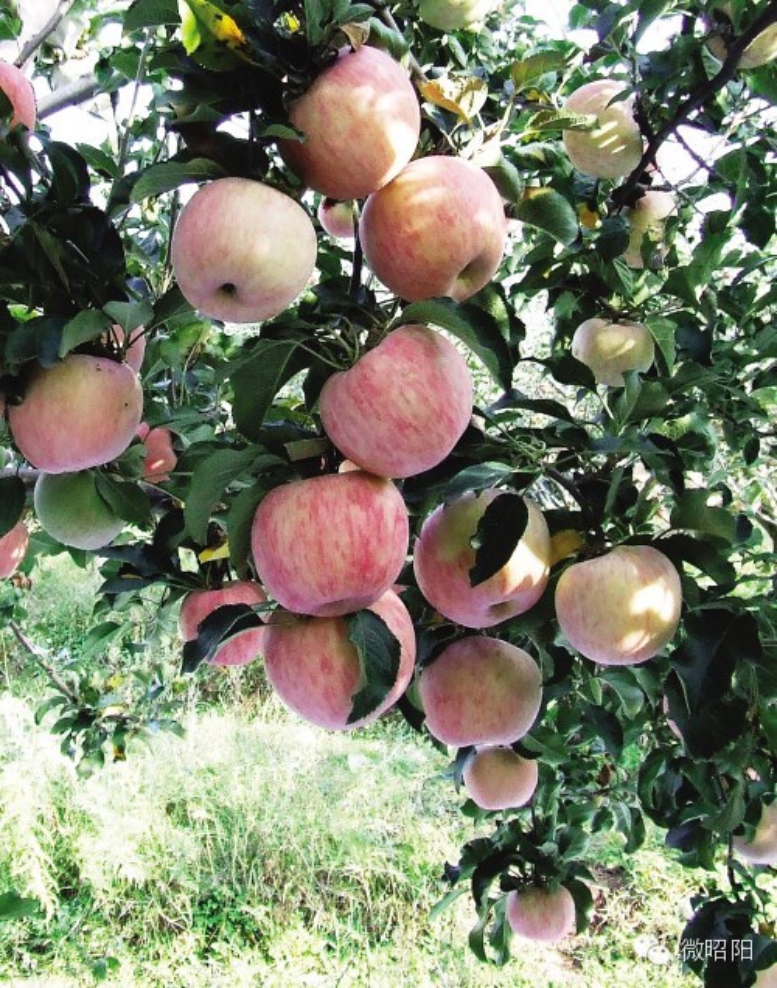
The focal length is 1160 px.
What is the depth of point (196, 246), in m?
0.62
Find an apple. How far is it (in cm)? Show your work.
Pixel: (330, 542)
Endpoints: (257, 570), (406, 513)
Span in the image = √((406 − 257)² + (570 − 513)²) = 160 px
Real span ≈ 8.8 cm
Distance = focal length × real span / span in the image = 1160 × 8.8 / 160 = 63.8 cm
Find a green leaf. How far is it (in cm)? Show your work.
Pixel: (466, 331)
Endpoints: (414, 302), (512, 362)
Span in the image = √((512 − 414)² + (362 − 302)²) = 115 px
Real span ≈ 6.1 cm
Distance = focal length × real span / span in the image = 1160 × 6.1 / 115 = 61.5 cm
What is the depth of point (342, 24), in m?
0.62
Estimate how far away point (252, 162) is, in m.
0.64
